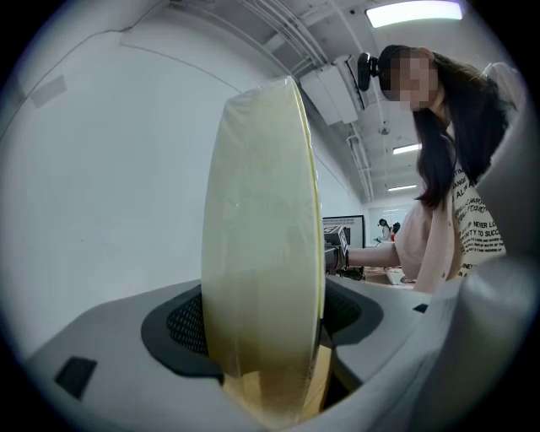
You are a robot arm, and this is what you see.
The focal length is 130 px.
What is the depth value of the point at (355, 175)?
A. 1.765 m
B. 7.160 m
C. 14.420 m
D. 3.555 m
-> D. 3.555 m
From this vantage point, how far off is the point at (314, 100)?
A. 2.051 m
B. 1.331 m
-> B. 1.331 m
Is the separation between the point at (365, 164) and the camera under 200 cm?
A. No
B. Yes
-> A. No
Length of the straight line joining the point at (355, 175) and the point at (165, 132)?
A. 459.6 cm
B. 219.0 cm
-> A. 459.6 cm
